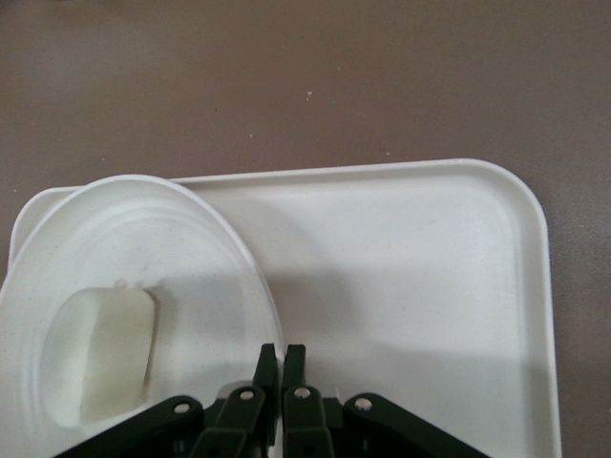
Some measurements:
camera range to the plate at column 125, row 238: 7.6 in.
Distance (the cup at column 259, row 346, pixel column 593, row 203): No cup visible.
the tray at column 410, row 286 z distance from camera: 6.8 in.
